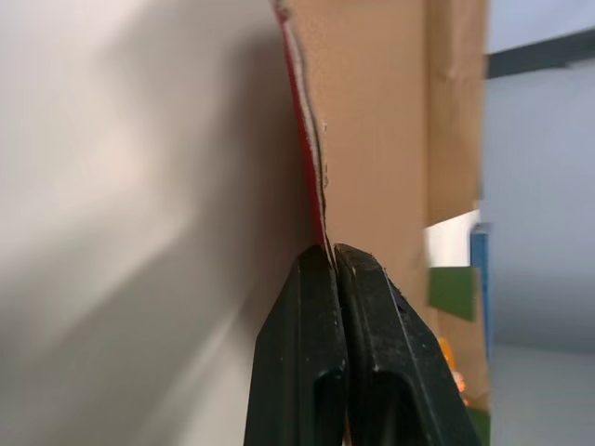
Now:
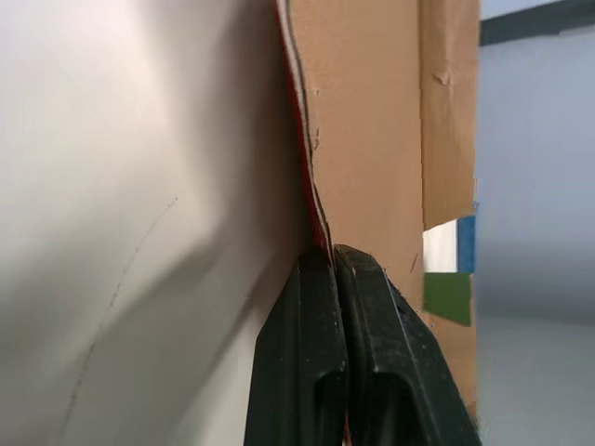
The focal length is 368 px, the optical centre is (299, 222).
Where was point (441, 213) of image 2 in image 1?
[443, 206]
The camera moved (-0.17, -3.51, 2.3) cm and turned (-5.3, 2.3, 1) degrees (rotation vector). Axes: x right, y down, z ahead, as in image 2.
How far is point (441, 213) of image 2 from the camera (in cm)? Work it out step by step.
In image 1: (443, 206)
Lens distortion: small
With the camera's turn undone = (443, 206) rotated by (5.3, -2.3, -1) degrees = (427, 170)
Shift in y = 170 - 213 = -43 px
Pixels from centre = 170 - 222 = -52 px
Depth = (focal length * move down - pixels from centre * move ahead) / shift = (368 * (-3.51) - (-52) * 2.3) / (-43) = (-1291.68 - (-119.6)) / (-43) = -1172.08 / (-43) = 27.3 cm
